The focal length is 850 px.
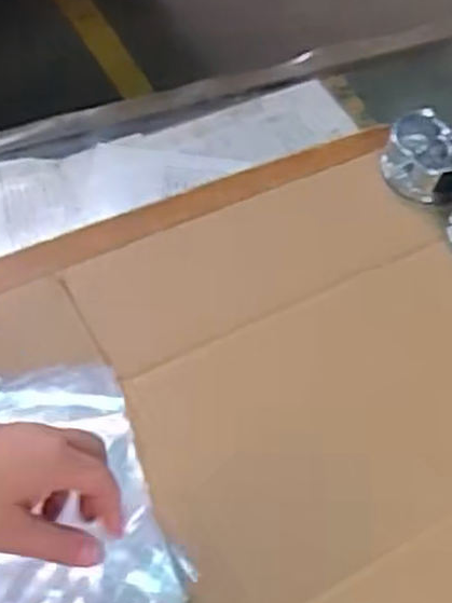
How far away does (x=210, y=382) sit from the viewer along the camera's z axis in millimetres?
682

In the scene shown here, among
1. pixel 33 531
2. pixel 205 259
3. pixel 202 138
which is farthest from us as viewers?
pixel 202 138

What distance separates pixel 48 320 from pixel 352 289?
0.262 meters

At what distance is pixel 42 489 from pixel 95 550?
0.166ft

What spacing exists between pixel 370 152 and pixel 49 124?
31.1cm

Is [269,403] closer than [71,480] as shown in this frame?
No

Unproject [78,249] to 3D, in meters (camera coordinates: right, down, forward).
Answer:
(-0.130, -0.046, 0.749)

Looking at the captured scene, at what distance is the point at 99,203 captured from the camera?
78.4 centimetres

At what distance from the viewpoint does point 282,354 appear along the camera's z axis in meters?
0.705

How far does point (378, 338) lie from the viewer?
2.364ft

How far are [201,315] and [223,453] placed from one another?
0.123m

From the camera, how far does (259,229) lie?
0.777 meters

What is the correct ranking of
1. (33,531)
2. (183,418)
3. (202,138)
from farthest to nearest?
(202,138), (183,418), (33,531)

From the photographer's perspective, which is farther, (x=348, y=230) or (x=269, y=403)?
(x=348, y=230)

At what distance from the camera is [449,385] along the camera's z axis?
2.303 ft

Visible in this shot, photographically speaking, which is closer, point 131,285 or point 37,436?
point 37,436

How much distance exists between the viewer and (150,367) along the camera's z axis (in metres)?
0.681

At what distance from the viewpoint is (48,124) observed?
0.791 metres

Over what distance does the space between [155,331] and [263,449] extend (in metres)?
0.130

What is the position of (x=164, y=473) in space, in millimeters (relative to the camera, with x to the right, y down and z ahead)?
(-46, 128, 642)

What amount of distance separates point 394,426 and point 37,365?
286 millimetres

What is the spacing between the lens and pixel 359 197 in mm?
807

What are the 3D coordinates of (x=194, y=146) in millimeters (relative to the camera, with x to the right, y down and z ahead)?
(-31, -154, 837)
